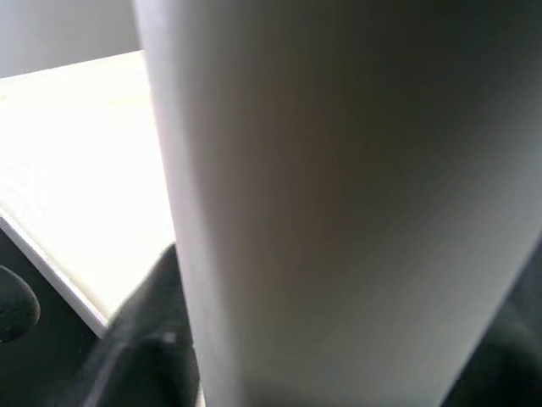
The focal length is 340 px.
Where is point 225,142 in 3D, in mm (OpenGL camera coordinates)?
(-7, 8, -51)

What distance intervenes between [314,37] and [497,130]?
0.028 meters

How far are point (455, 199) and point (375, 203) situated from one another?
12 millimetres

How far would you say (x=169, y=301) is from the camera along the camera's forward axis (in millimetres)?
65

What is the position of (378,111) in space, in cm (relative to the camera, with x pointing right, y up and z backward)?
(1.4, 1.1, -4.4)

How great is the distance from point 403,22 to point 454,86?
1.1cm

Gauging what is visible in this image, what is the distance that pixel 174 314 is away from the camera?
0.207ft

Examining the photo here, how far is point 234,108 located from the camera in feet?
0.157

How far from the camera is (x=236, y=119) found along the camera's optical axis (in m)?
0.048

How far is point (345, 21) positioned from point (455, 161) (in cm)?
2.4

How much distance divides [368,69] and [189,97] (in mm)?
26

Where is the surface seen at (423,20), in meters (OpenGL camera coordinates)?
(0.018, 0.021, -0.039)

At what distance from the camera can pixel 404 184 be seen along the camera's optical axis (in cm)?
4.9

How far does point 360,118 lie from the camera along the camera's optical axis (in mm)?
45

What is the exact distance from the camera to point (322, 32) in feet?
0.136

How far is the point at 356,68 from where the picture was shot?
1.67 inches

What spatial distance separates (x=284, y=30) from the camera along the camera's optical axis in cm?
4.2
